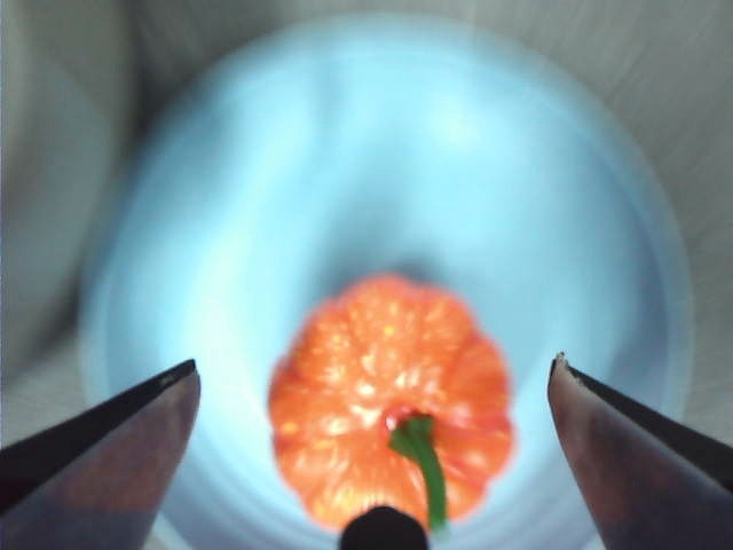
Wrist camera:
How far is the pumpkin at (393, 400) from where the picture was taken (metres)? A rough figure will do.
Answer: The depth is 0.15 metres.
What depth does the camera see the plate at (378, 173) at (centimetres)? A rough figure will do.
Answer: Maybe 20 centimetres.
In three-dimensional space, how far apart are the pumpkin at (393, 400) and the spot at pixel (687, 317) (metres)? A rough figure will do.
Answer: It's about 0.13 metres.
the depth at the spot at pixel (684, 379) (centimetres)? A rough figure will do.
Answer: About 20 centimetres from the camera.
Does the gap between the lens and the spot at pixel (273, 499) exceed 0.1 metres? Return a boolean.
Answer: True
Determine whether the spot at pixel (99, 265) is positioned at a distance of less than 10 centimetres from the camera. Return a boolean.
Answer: False
